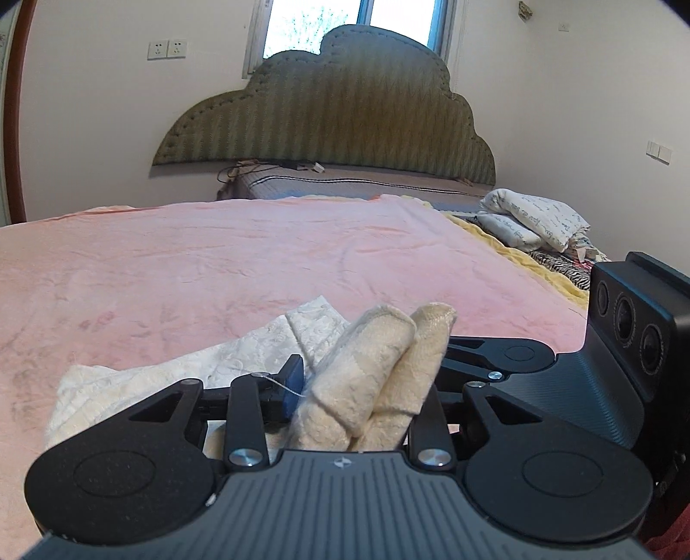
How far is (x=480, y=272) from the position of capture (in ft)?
2.00

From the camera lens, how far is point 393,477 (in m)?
0.06

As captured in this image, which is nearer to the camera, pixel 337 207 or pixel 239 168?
pixel 337 207

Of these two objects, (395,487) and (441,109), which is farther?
(441,109)

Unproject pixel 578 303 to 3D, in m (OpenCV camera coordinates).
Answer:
(0.552, 0.030, 0.604)

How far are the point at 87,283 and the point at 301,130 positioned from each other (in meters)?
1.31

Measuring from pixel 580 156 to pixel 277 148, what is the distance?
1.83 m

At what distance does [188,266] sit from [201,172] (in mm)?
1109

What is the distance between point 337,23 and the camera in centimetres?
125.8

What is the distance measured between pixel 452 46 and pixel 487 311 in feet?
6.21

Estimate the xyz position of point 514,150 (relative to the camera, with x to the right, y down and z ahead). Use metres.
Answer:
(1.266, -1.021, 1.959)

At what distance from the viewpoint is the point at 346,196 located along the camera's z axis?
1.11 m

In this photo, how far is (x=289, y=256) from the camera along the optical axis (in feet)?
1.74

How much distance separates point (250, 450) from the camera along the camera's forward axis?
62 mm

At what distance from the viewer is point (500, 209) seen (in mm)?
1006

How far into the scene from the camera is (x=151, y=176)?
124.7cm

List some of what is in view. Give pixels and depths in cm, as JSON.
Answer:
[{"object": "olive padded headboard", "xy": [328, 108], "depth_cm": 141.3}, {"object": "pink blanket-covered bed", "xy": [259, 259], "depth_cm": 50.9}]

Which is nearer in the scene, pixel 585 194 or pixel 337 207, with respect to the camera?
pixel 337 207
